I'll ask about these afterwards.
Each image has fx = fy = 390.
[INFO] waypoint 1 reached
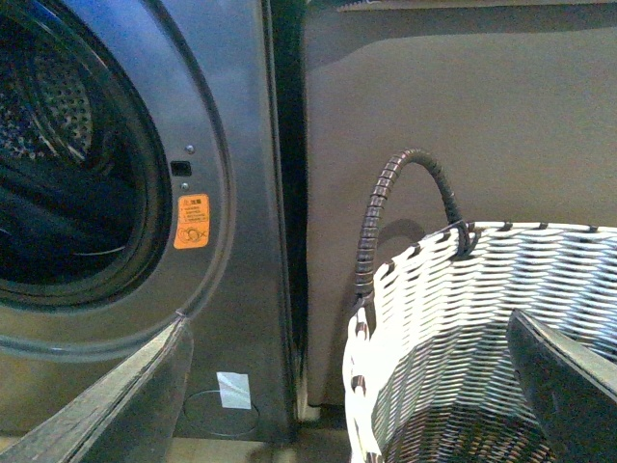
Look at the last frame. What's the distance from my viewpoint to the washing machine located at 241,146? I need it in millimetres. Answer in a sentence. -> The camera is separated from the washing machine located at 241,146 by 336 mm.
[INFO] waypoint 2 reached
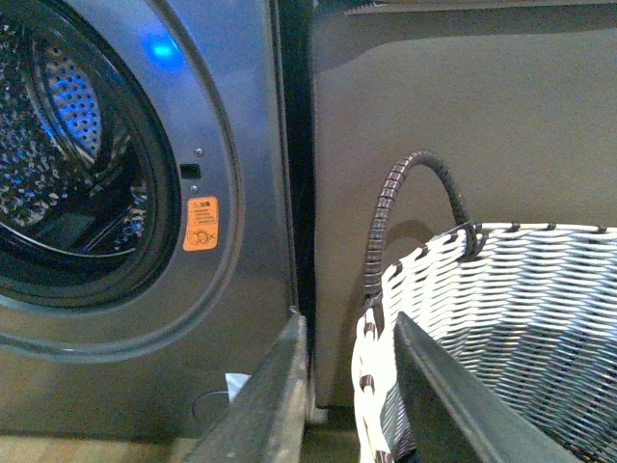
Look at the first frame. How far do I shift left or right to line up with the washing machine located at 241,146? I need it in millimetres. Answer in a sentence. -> Centering the tool tip on the washing machine located at 241,146 calls for a sideways translation of 68 mm to the left.
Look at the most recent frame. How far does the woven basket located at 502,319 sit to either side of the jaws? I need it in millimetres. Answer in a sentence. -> The lateral move that lines the hand up with the woven basket located at 502,319 is 186 mm to the right.
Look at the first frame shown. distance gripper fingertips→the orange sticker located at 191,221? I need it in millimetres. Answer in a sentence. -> The orange sticker located at 191,221 lies roughly 309 mm from the fingertips.
